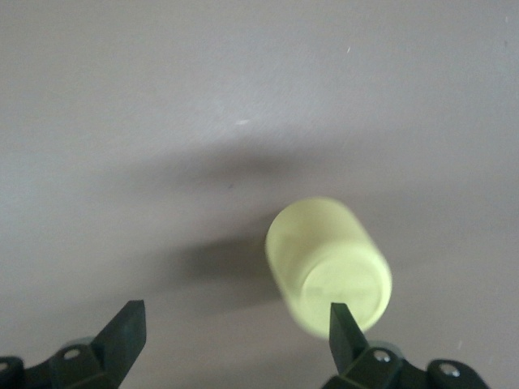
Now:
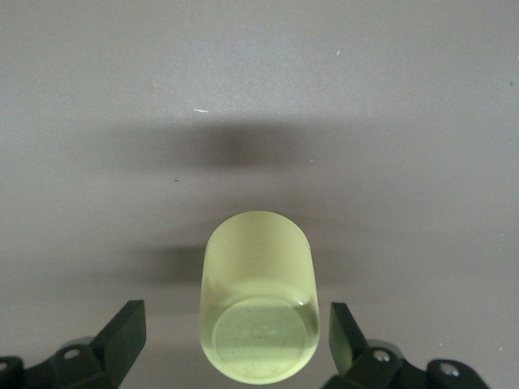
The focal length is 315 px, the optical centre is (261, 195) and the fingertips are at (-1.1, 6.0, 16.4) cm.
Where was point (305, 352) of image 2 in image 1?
[381, 302]
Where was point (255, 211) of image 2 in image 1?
[304, 200]
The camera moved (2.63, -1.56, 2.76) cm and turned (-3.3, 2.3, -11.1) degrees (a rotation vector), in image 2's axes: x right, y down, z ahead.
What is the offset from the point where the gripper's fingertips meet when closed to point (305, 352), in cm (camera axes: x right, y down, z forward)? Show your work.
Same point in image 1: (381, 302)
Lens distortion: small
With the camera's turn undone = (381, 302) rotated by (3.3, -2.3, 11.1) degrees = (344, 300)
Disparity in y = 300 - 352 = -52 px
Pixels from centre = 300 - 195 = 105 px
Depth = (focal length * move down - pixels from centre * move ahead) / disparity = (315 * (-1.56) - 105 * 2.76) / (-52) = (-491.4 - 289.8) / (-52) = -781.2 / (-52) = 15.0 cm
Right of the camera = (x - centre x) * depth / focal length = (305 - 261) * 15.0 / 315 = 2.1 cm
Down from the camera = (y - centre y) * depth / focal length = (352 - 195) * 15.0 / 315 = 7.5 cm
From the fingertips = (right, down, depth) - fingertips = (2.1, 7.5, 15.0) - (-1.1, 6.0, 16.4) = (3.2, 1.5, -1.4) cm
Between the fingers? maybe
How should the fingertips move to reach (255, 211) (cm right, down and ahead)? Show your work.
Same point in image 1: (304, 200)
Lens distortion: small
With the camera's turn undone = (304, 200) rotated by (3.3, -2.3, 11.1) degrees = (291, 189)
Disparity in x = 291 - 255 = 36 px
Pixels from centre = 291 - 261 = 30 px
Depth = (focal length * move right - pixels from centre * move ahead) / disparity = (315 * 2.63 - 30 * 2.76) / 36 = (828.45 - 82.8) / 36 = 745.65 / 36 = 20.7 cm
Right of the camera = (x - centre x) * depth / focal length = (255 - 261) * 20.7 / 315 = -0.4 cm
Down from the camera = (y - centre y) * depth / focal length = (211 - 195) * 20.7 / 315 = 1.1 cm
From the fingertips = (right, down, depth) - fingertips = (-0.4, 1.1, 20.7) - (-1.1, 6.0, 16.4) = (0.7, -4.9, 4.3) cm
Between the fingers? no
